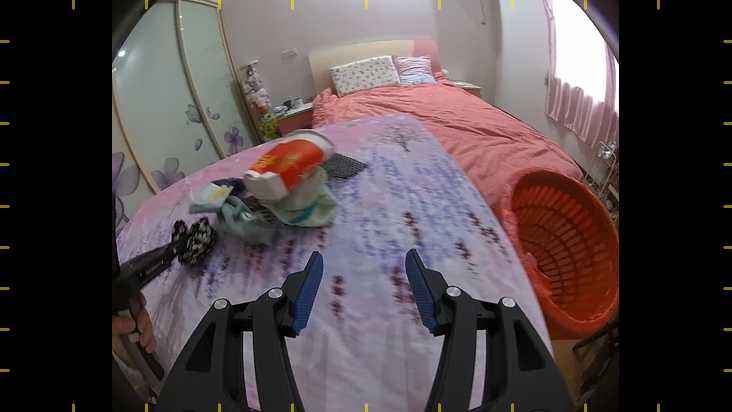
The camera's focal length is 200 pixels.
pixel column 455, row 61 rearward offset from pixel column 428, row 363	174.1 cm
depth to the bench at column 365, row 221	20.6 cm
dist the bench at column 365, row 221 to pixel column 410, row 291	8.7 cm
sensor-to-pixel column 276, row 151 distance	19.8 cm
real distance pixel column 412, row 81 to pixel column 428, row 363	219.6 cm
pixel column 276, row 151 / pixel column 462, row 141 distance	87.5 cm
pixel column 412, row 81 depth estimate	171.7 cm
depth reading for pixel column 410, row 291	14.6 cm
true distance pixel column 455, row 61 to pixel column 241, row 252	287.9 cm
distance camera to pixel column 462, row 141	81.7 cm
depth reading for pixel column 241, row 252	19.9 cm
